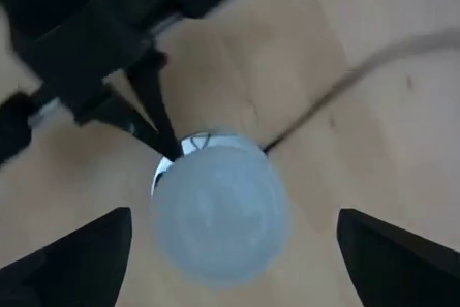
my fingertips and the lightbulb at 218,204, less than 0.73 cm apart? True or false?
False
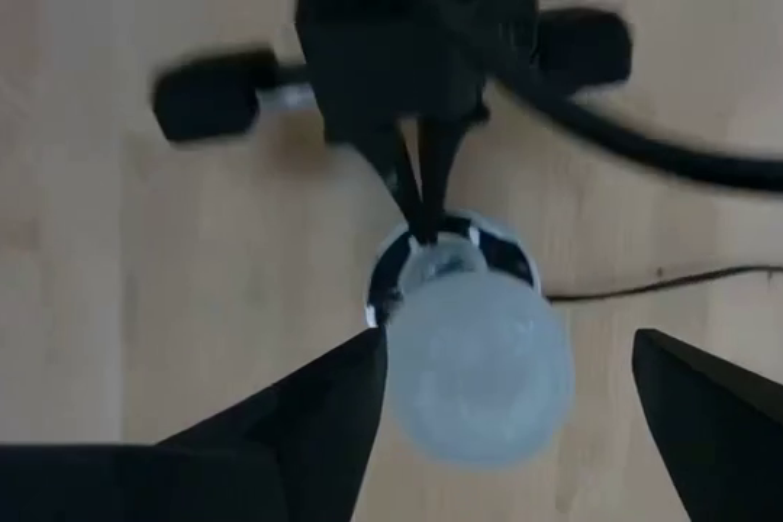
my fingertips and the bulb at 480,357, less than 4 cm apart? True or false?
True
